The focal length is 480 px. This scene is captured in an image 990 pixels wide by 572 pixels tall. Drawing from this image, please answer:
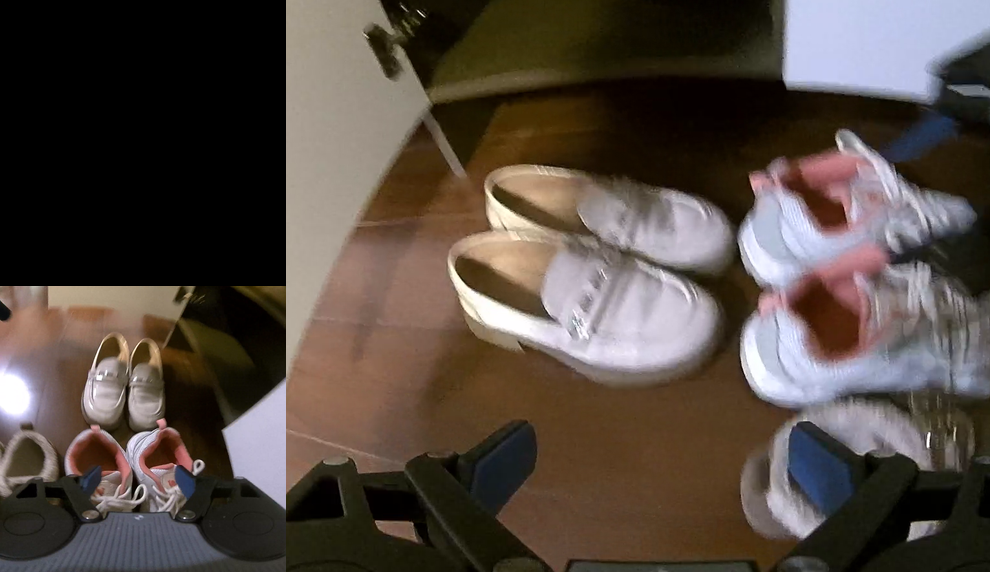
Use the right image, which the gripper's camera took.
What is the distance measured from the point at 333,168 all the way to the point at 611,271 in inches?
10.24

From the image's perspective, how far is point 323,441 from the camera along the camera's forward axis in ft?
1.38

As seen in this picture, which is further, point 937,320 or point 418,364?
point 418,364

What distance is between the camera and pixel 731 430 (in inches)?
14.45

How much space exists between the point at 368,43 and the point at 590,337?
0.34 metres

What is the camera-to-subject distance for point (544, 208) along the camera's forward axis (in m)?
0.42

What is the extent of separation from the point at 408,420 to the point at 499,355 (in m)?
0.11

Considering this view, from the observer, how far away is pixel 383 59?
37.6 centimetres

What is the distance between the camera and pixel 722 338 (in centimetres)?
40.7

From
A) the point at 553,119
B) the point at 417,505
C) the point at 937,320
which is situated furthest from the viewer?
the point at 553,119

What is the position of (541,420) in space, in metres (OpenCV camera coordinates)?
(-0.084, 0.114, 0.399)

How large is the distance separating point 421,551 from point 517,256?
1.098 feet

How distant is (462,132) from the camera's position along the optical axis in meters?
0.56

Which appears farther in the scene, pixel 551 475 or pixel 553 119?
pixel 553 119

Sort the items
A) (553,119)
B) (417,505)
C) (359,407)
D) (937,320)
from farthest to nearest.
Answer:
(553,119) → (359,407) → (937,320) → (417,505)

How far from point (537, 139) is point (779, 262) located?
37.0 centimetres

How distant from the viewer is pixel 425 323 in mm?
473

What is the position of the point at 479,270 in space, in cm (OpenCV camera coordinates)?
(-12.9, -1.4, 37.8)

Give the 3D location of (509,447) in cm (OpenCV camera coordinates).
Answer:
(-3.4, 4.2, 11.9)

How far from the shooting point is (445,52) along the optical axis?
18.88 inches

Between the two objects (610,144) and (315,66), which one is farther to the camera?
(610,144)

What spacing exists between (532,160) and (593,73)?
17.1 centimetres

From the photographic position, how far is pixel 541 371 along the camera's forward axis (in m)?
0.42
